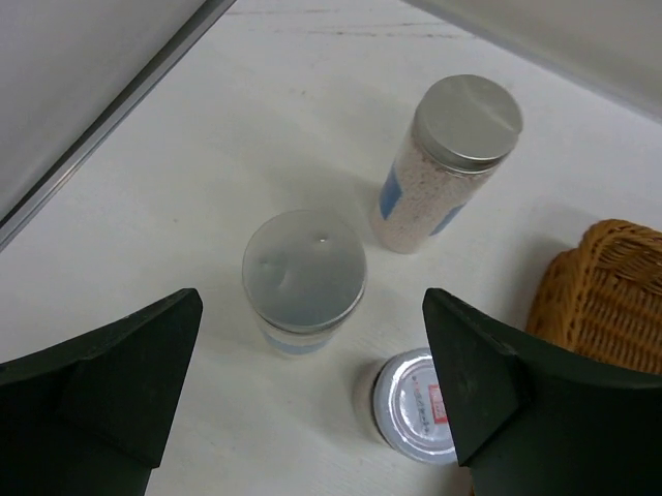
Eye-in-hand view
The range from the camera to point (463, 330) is 11 centimetres.
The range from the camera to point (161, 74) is 40 centimetres.
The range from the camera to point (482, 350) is 9 centimetres.
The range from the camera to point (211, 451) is 29 centimetres.
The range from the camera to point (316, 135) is 38 centimetres.
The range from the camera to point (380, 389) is 22 centimetres.
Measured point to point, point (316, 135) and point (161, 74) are 17 centimetres apart.
